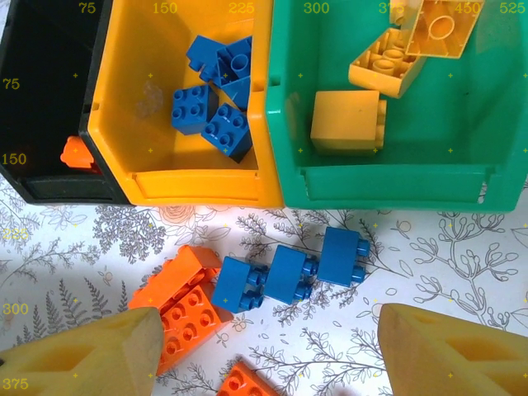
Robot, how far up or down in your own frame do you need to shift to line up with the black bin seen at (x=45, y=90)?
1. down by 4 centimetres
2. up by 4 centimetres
2.

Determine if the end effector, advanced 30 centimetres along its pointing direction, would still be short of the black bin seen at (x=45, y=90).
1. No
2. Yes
1.

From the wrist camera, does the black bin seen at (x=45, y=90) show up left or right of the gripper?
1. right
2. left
2.

